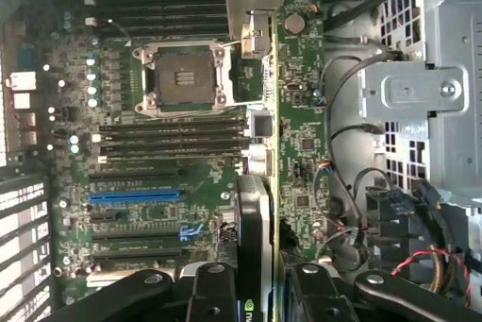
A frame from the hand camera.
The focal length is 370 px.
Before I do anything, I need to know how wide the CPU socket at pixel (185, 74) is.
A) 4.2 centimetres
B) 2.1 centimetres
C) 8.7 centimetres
C)
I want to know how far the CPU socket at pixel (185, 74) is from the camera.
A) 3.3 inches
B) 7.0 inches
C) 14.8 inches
C)
